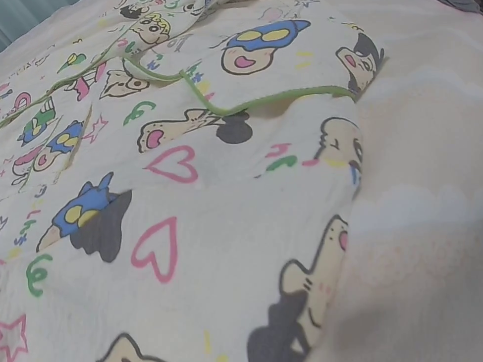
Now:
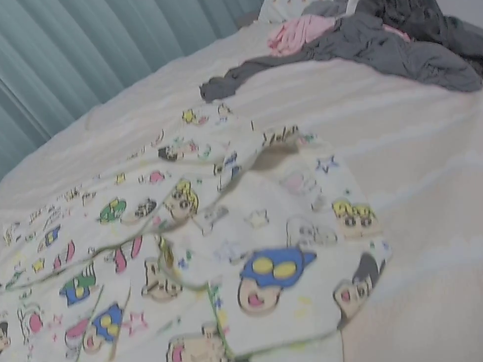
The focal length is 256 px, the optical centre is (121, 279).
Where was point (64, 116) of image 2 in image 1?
[27, 20]
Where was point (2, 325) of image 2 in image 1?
out of view
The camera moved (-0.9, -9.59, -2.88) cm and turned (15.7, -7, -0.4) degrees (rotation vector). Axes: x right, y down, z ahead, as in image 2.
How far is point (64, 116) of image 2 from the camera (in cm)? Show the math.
Match in image 1: (27, 20)
Lens distortion: too large to triangulate
Depth by eye ≈ 141.1 cm
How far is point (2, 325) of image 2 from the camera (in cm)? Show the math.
Match in image 1: out of view, so can't triangulate
Depth by eye ≈ 34.0 cm
